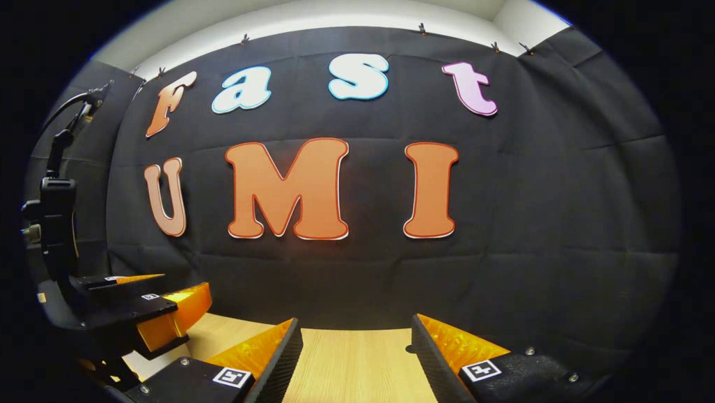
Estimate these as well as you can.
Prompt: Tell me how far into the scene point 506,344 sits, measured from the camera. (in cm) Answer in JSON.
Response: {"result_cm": 58.5}

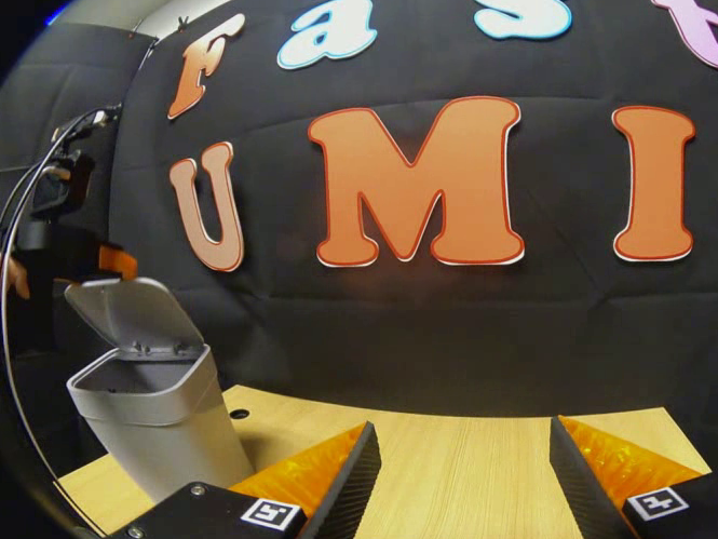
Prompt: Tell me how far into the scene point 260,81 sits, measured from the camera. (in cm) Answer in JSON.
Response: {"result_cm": 64.0}

